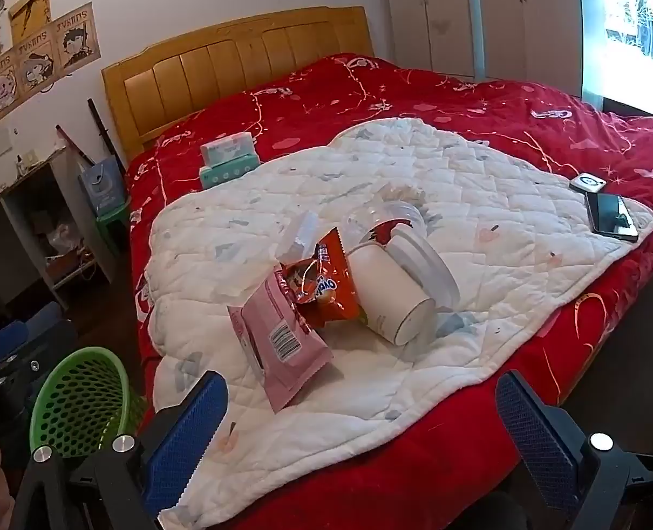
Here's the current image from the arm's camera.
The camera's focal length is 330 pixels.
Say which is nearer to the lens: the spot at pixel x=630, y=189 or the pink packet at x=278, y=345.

Should be the pink packet at x=278, y=345.

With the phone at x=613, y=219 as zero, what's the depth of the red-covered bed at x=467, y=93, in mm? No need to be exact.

Around 883 millimeters deeper.

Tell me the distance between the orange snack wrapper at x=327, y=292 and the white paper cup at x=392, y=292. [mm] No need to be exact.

The distance is about 54 millimeters.

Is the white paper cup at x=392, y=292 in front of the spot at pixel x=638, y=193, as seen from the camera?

Yes

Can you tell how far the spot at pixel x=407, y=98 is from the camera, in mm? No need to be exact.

I'd estimate 1297 millimeters.

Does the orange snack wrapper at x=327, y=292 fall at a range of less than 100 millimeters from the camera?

No

